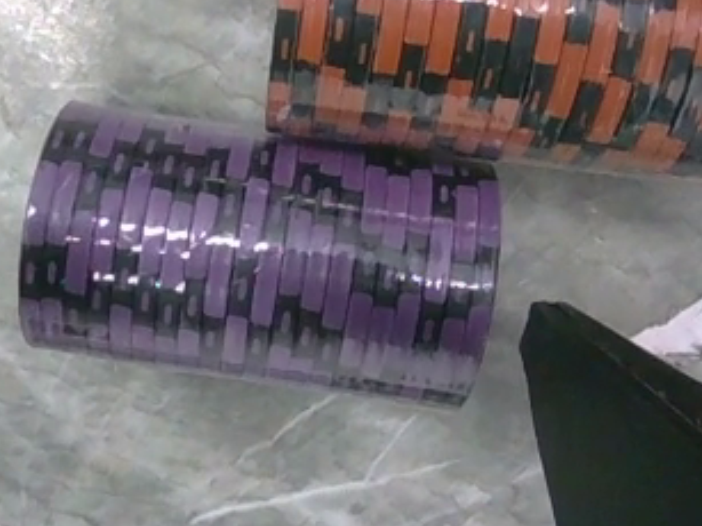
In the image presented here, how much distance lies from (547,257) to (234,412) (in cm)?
6.7

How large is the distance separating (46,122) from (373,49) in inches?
2.85

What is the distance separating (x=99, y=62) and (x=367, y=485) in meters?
0.097

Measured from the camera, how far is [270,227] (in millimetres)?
140

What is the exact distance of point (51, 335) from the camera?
14.5cm

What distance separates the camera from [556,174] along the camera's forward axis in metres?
0.174

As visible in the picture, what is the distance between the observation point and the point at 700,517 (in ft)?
0.296

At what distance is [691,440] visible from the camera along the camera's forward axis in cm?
9.3

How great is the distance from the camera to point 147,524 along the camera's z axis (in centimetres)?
20.6

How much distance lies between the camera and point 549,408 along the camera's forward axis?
5.42 inches

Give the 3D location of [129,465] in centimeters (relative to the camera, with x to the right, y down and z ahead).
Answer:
(-4.5, 4.0, 20.0)

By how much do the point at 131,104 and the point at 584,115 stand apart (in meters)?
0.079

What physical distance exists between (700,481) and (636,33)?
0.196ft

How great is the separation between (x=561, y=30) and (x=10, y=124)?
0.098 m

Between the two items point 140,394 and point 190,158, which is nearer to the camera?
point 190,158

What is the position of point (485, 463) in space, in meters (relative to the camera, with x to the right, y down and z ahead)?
(0.026, 0.039, 0.198)

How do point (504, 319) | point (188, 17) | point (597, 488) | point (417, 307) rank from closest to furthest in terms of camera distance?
point (597, 488)
point (417, 307)
point (188, 17)
point (504, 319)

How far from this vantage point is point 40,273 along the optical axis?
13.9cm

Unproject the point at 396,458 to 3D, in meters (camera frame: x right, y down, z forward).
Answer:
(0.008, 0.038, 0.198)

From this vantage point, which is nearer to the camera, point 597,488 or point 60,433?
point 597,488

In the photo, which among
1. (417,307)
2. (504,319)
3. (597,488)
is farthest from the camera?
(504,319)

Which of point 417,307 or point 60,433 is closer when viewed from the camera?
point 417,307

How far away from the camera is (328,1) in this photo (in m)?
0.124
